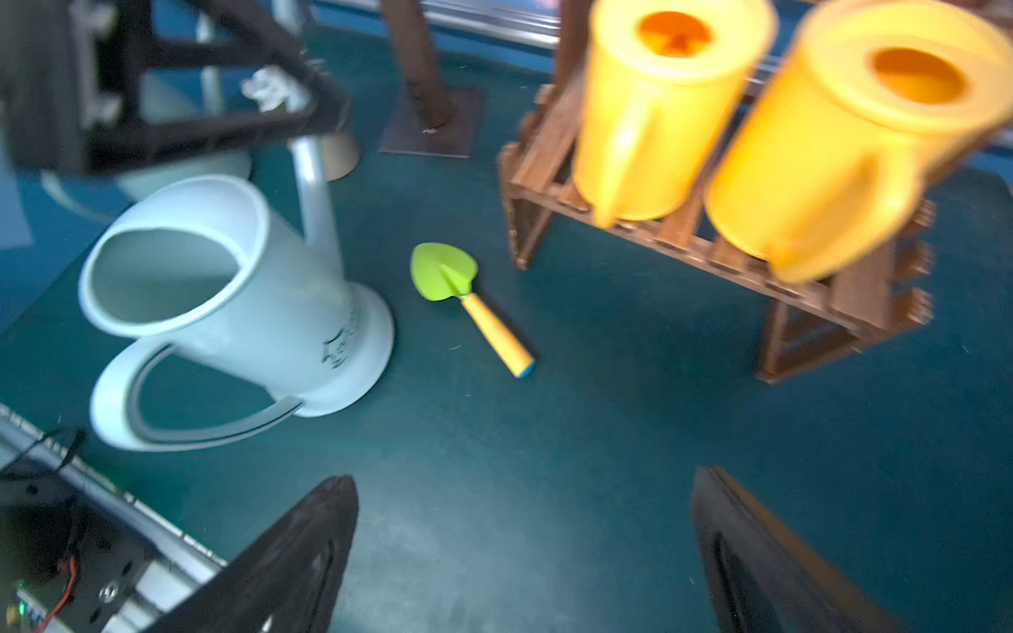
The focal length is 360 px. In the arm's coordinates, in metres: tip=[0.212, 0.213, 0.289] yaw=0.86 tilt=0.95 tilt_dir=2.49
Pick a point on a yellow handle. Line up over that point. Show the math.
Yellow handle: pixel (501, 337)
Where the gripper would land: (529, 501)
Offset right in the picture: about -0.027 m
Offset up in the picture: about 0.147 m
Picture right, in the arm's axes = (cos(yaw), sin(yaw)) = (cos(0.86), sin(0.86)) = (0.652, 0.758)
Picture up, in the arm's axes = (-sin(yaw), cos(yaw)) = (-0.758, 0.652)
Move = offset right * picture right + offset up * picture up = -0.027 * (0.652, 0.758) + 0.147 * (-0.758, 0.652) = (-0.129, 0.075) m
New position = tip + move = (0.212, 0.213) + (-0.129, 0.075) = (0.083, 0.288) m
Distance to move = sqrt((-0.129)^2 + 0.075^2) = 0.149 m
Lined up before the move (within 0.02 m)? 0.149 >= 0.02, so no
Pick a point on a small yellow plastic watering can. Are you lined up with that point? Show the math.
Small yellow plastic watering can: pixel (628, 170)
Where the gripper would land: (529, 501)
Offset right in the picture: about 0.067 m
Offset up in the picture: about 0.167 m
Picture right, in the arm's axes = (cos(yaw), sin(yaw)) = (cos(0.86), sin(0.86)) = (0.652, 0.758)
Picture up, in the arm's axes = (-sin(yaw), cos(yaw)) = (-0.758, 0.652)
Move = offset right * picture right + offset up * picture up = 0.067 * (0.652, 0.758) + 0.167 * (-0.758, 0.652) = (-0.083, 0.160) m
New position = tip + move = (0.212, 0.213) + (-0.083, 0.160) = (0.129, 0.373) m
Distance to move = sqrt((-0.083)^2 + 0.160^2) = 0.180 m
Lined up (within 0.02 m)? 0.180 >= 0.02, so no
